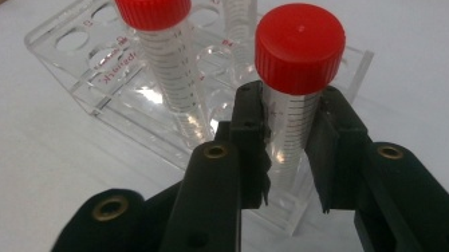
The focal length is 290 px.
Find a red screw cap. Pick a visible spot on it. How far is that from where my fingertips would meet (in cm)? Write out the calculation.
Where the fingertips would meet: at (279, 113), depth: about 11.2 cm
Red screw cap: at (299, 34), depth: about 6.5 cm
Forward = object depth - fingertip depth = 6.5 - 11.2 = -4.7 cm
Right of the fingertips: about 0.1 cm
Down from the fingertips: about -2.1 cm
Distance = sqrt(forward^2 + right^2 + down^2) = sqrt((-4.7)^2 + 0.1^2 + (-2.1)^2) = 5.1 cm
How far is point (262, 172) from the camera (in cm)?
7.9
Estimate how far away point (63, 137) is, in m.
0.19
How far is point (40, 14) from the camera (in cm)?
26.3
